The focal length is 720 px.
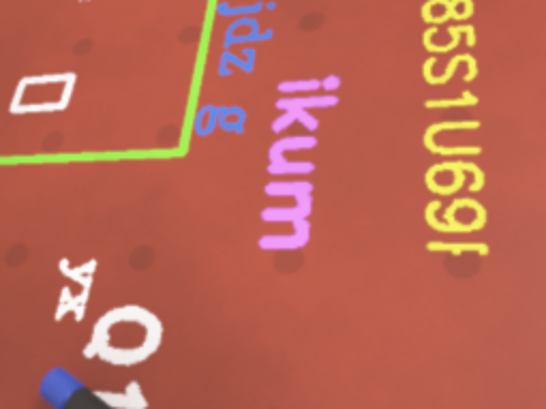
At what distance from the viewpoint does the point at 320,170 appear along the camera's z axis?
9.26 inches

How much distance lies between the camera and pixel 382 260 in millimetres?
216

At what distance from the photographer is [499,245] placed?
0.21 metres

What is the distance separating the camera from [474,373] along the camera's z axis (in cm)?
19.5

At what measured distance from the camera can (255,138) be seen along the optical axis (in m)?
0.25
